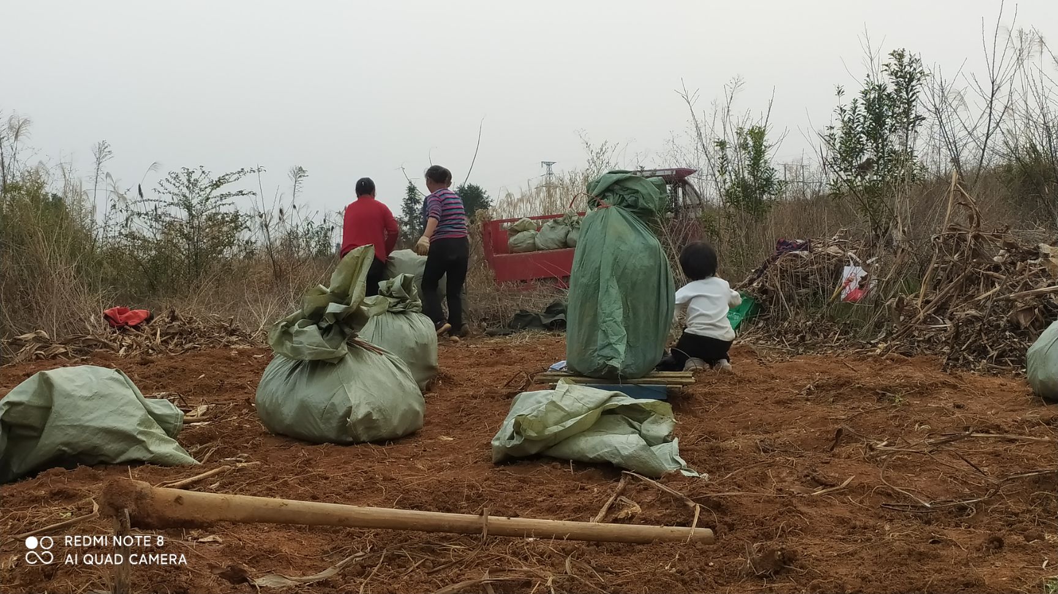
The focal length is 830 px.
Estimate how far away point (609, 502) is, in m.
2.67
